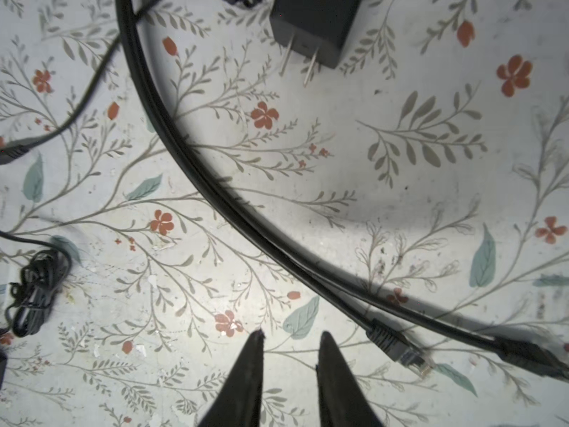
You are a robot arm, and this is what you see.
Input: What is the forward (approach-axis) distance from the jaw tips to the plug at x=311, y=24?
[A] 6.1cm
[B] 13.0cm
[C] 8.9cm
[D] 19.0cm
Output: A
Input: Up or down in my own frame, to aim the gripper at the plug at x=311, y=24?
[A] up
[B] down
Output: A
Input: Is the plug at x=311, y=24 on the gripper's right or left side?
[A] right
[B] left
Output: A
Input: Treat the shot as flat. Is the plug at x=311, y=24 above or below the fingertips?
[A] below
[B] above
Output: B
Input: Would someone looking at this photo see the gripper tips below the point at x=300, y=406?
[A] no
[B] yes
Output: A
